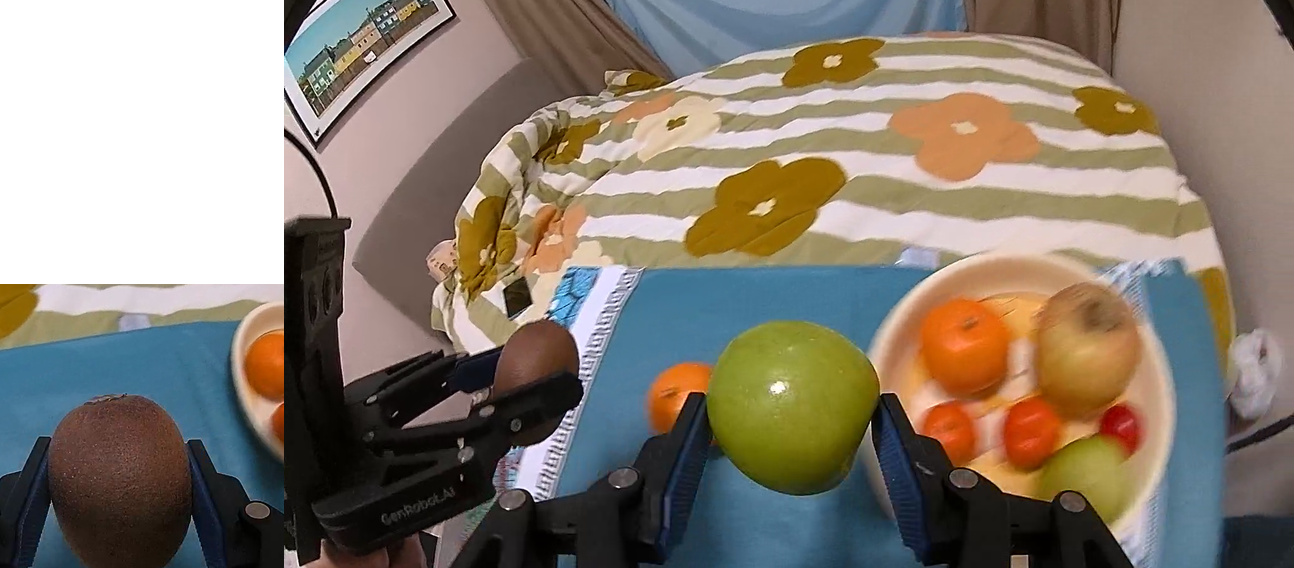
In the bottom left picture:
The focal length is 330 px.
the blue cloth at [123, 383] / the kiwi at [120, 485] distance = 195 millimeters
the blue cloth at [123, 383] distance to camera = 282 millimeters
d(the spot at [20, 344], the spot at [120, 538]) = 447 millimeters
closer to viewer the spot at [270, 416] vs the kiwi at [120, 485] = the kiwi at [120, 485]
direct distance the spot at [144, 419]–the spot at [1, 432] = 177 millimeters
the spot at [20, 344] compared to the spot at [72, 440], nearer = the spot at [72, 440]
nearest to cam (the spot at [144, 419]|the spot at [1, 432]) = the spot at [144, 419]
